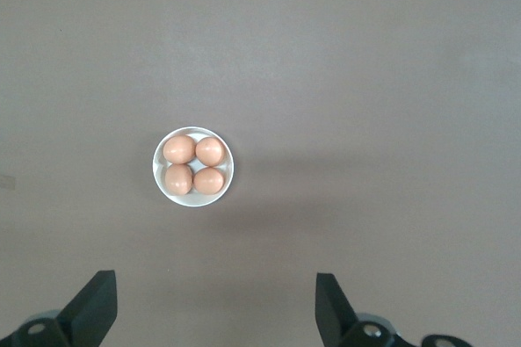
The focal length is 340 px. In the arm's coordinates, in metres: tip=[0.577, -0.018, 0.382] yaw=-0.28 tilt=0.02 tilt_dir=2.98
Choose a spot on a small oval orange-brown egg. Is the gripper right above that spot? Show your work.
Small oval orange-brown egg: at (209, 179)
Where the gripper would land: (237, 165)
Offset right in the picture: about -0.041 m
Offset up in the picture: about -0.014 m
Picture right, in the arm's axes = (cos(yaw), sin(yaw)) = (cos(-0.28), sin(-0.28)) = (0.961, -0.276)
Picture up, in the arm's axes = (-sin(yaw), cos(yaw)) = (0.276, 0.961)
Move = offset right * picture right + offset up * picture up = -0.041 * (0.961, -0.276) + (-0.014) * (0.276, 0.961) = (-0.043, -0.002) m
New position = tip + move = (0.577, -0.018) + (-0.043, -0.002) = (0.534, -0.020) m
Distance to move = sqrt((-0.043)^2 + (-0.002)^2) = 0.043 m
Lined up (within 0.02 m)? 0.043 >= 0.02, so no
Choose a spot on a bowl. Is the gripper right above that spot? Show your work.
Bowl: at (193, 198)
Where the gripper would land: (237, 165)
Offset right in the picture: about -0.066 m
Offset up in the picture: about -0.044 m
Picture right, in the arm's axes = (cos(yaw), sin(yaw)) = (cos(-0.28), sin(-0.28)) = (0.961, -0.276)
Picture up, in the arm's axes = (-sin(yaw), cos(yaw)) = (0.276, 0.961)
Move = offset right * picture right + offset up * picture up = -0.066 * (0.961, -0.276) + (-0.044) * (0.276, 0.961) = (-0.076, -0.024) m
New position = tip + move = (0.577, -0.018) + (-0.076, -0.024) = (0.501, -0.042) m
Distance to move = sqrt((-0.076)^2 + (-0.024)^2) = 0.080 m
Lined up (within 0.02 m)? 0.080 >= 0.02, so no
